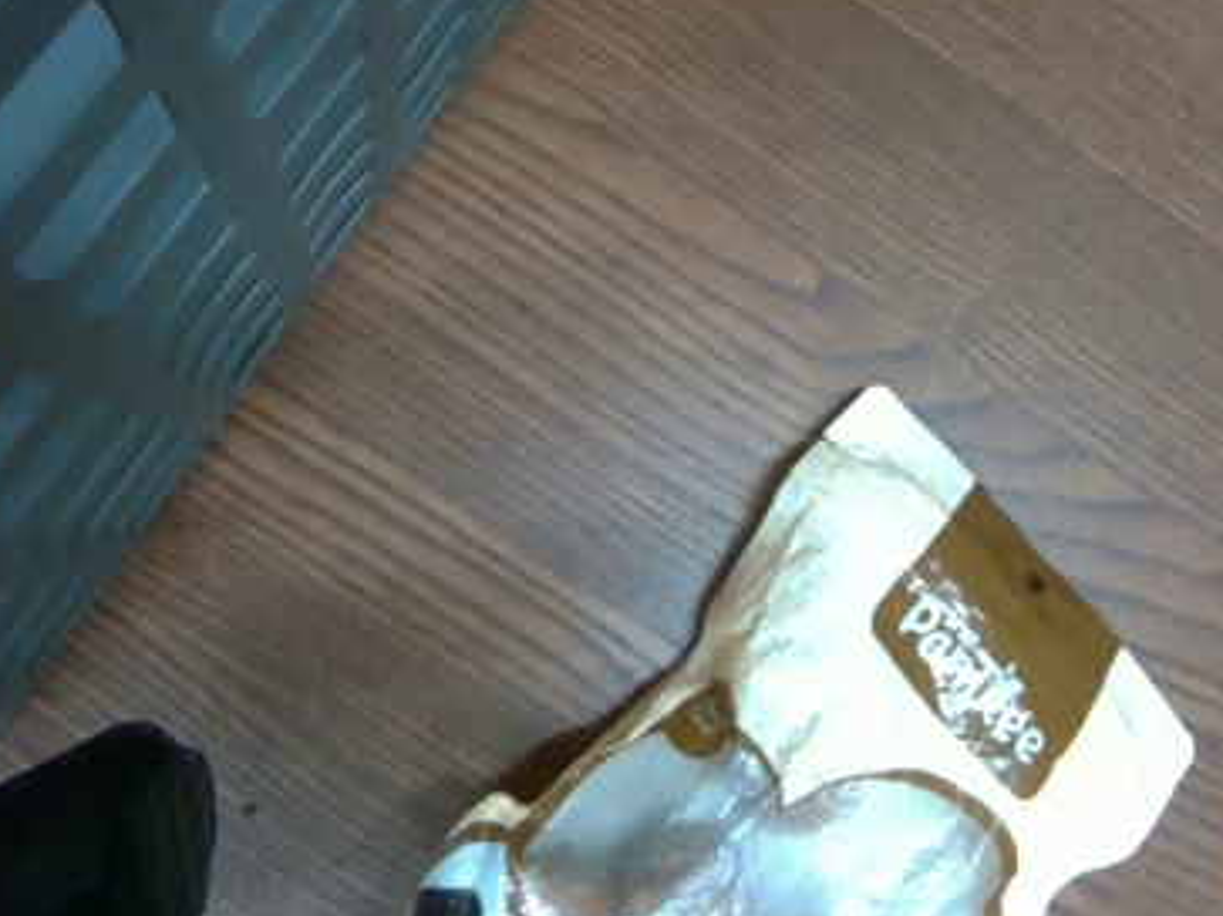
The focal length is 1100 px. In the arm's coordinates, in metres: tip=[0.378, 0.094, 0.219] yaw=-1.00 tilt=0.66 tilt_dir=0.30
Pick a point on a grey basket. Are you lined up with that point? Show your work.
Grey basket: pixel (58, 48)
Where the gripper would land, going straight down: (553, 656)
Gap right in the picture: about -0.064 m
Gap up in the picture: about 0.070 m
Picture right, in the arm's axes = (cos(yaw), sin(yaw)) = (cos(-1.00), sin(-1.00)) = (0.540, -0.841)
Picture up, in the arm's axes = (-sin(yaw), cos(yaw)) = (0.841, 0.540)
Move = gap right * picture right + gap up * picture up = -0.064 * (0.540, -0.841) + 0.070 * (0.841, 0.540) = (0.024, 0.092) m
New position = tip + move = (0.378, 0.094) + (0.024, 0.092) = (0.402, 0.186) m
Distance to move = sqrt(0.024^2 + 0.092^2) = 0.095 m
Lined up (within 0.02 m)? 0.095 >= 0.02, so no
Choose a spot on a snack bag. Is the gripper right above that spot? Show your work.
Snack bag: pixel (904, 752)
Where the gripper would land, going straight down: (553, 656)
Gap right in the picture: about 0.091 m
Gap up in the picture: about -0.024 m
Picture right, in the arm's axes = (cos(yaw), sin(yaw)) = (cos(-1.00), sin(-1.00)) = (0.540, -0.841)
Picture up, in the arm's axes = (-sin(yaw), cos(yaw)) = (0.841, 0.540)
Move = gap right * picture right + gap up * picture up = 0.091 * (0.540, -0.841) + (-0.024) * (0.841, 0.540) = (0.029, -0.089) m
New position = tip + move = (0.378, 0.094) + (0.029, -0.089) = (0.407, 0.005) m
Distance to move = sqrt(0.029^2 + (-0.089)^2) = 0.094 m
Lined up (within 0.02 m)? 0.094 >= 0.02, so no
